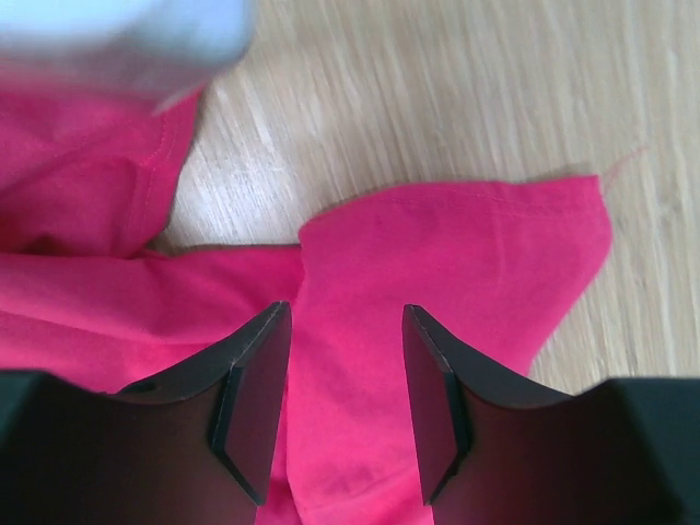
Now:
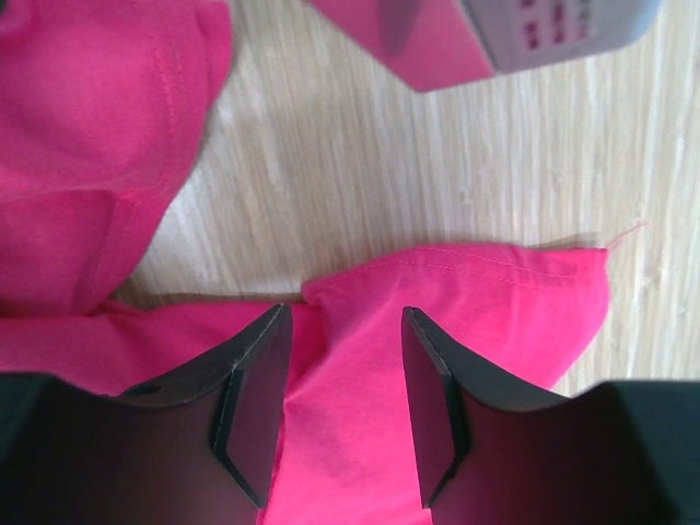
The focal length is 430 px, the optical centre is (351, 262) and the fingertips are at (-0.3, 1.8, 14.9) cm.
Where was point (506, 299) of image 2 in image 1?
[490, 230]
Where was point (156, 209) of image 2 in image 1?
[171, 173]
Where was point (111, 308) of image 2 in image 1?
[146, 254]
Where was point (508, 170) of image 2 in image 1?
[478, 109]
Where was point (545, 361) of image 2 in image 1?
[545, 294]
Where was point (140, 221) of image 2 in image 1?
[159, 184]
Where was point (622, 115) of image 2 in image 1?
[594, 40]
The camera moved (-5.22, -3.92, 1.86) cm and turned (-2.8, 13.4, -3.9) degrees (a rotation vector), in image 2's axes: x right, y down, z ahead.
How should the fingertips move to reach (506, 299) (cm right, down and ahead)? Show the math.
Match in image 1: (490, 230)
Lens distortion: small
Corrected for the turn = (490, 230) rotated by (2.8, -13.4, 3.9) degrees = (388, 216)
Shift in x = 388 - 506 = -118 px
Pixels from centre = 388 - 351 = 37 px
Depth = (focal length * move right - pixels from centre * move ahead) / shift = (430 * (-5.22) - 37 * 1.86) / (-118) = (-2244.6 - 68.82) / (-118) = -2313.42 / (-118) = 19.6 cm
Right of the camera = (x - centre x) * depth / focal length = (506 - 351) * 19.6 / 430 = 7.1 cm
Down from the camera = (y - centre y) * depth / focal length = (299 - 262) * 19.6 / 430 = 1.7 cm
Offset = (right, down, depth) - fingertips = (7.1, 1.7, 19.6) - (-0.3, 1.8, 14.9) = (7.4, -0.1, 4.7) cm
Between the fingers? no
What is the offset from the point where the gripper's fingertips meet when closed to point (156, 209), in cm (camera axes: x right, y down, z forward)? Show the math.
Match in image 1: (171, 173)
Lens distortion: small
Corrected for the turn = (171, 173) rotated by (2.8, -13.4, 3.9) degrees = (43, 119)
Shift in x = 43 - 156 = -113 px
Pixels from centre = 43 - 351 = -308 px
Depth = (focal length * move right - pixels from centre * move ahead) / shift = (430 * (-5.22) - (-308) * 1.86) / (-113) = (-2244.6 - (-572.88)) / (-113) = -1671.72 / (-113) = 14.8 cm
Right of the camera = (x - centre x) * depth / focal length = (156 - 351) * 14.8 / 430 = -6.7 cm
Down from the camera = (y - centre y) * depth / focal length = (209 - 262) * 14.8 / 430 = -1.8 cm
Offset = (right, down, depth) - fingertips = (-6.7, -1.8, 14.8) - (-0.3, 1.8, 14.9) = (-6.4, -3.6, -0.1) cm
Between the fingers? no
